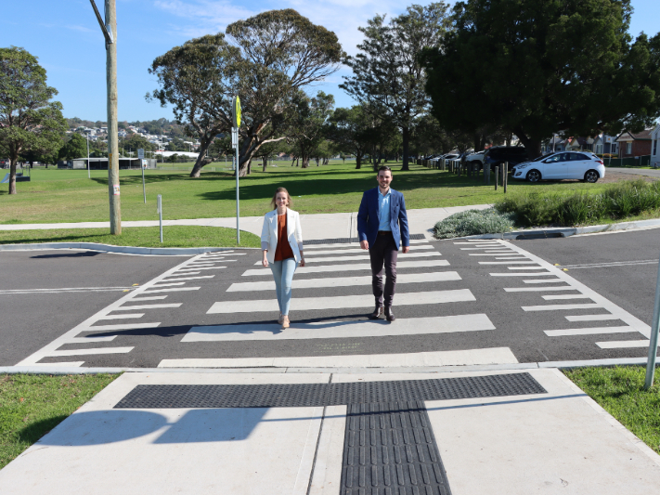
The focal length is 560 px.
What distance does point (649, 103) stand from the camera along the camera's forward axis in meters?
28.7

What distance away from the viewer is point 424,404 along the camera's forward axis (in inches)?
183

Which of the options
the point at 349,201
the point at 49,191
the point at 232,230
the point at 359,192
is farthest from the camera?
the point at 49,191

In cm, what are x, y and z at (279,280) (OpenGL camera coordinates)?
(-63, -42, -703)

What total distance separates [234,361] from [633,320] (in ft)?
15.6

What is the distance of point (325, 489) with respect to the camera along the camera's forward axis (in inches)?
136

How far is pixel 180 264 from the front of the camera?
38.9 ft

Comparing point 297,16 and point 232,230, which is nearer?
point 232,230

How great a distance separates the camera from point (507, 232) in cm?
1294

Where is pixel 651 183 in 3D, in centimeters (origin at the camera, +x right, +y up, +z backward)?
(888, 177, -1518)

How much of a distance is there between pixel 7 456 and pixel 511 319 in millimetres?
5435

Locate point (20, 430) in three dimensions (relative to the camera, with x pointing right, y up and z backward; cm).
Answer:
(-244, -144, -446)

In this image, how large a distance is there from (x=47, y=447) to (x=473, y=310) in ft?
17.0

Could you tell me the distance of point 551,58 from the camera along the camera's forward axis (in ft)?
92.6

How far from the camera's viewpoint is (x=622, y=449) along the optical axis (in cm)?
374

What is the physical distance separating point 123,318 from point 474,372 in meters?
4.97

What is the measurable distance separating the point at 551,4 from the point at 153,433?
3079cm

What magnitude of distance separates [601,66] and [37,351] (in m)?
29.6

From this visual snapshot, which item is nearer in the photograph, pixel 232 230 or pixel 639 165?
pixel 232 230

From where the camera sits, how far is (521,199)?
14229 millimetres

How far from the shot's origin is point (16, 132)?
116 feet

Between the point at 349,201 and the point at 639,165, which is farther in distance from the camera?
the point at 639,165

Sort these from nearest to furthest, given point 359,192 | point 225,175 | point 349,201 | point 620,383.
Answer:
point 620,383 < point 349,201 < point 359,192 < point 225,175
